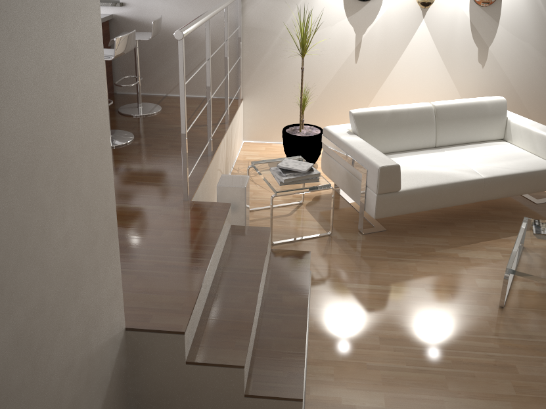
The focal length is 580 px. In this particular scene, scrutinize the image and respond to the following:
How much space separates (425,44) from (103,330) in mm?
4116

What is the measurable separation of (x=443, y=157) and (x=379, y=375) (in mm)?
2070

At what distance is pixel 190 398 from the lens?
8.61 ft

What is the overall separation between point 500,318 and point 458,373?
22.4 inches

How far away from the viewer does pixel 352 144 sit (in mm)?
4148

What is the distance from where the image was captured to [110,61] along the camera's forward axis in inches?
214

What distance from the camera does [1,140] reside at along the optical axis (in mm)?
1394

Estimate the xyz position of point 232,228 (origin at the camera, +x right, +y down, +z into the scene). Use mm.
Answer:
(-245, 144, 3569)

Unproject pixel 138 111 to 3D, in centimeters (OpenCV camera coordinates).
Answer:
(-120, -84, 511)

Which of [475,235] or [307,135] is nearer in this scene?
[475,235]

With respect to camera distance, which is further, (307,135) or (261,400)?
(307,135)

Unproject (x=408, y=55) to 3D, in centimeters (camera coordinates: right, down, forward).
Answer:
(128, -140, 528)

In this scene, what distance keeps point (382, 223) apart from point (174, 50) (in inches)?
105

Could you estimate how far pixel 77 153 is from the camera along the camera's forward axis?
184 centimetres

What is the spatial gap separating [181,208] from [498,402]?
6.37 ft

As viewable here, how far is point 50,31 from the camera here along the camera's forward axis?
157cm

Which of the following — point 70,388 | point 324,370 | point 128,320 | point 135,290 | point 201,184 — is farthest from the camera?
point 201,184

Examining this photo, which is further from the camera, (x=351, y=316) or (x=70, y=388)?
(x=351, y=316)

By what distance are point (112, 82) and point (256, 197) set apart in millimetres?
2045

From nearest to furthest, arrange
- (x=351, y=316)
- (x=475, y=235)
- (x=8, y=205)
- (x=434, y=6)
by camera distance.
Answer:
(x=8, y=205) < (x=351, y=316) < (x=475, y=235) < (x=434, y=6)

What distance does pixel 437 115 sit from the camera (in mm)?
4567

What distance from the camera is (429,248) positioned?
13.1ft

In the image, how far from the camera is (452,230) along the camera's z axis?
13.9 feet
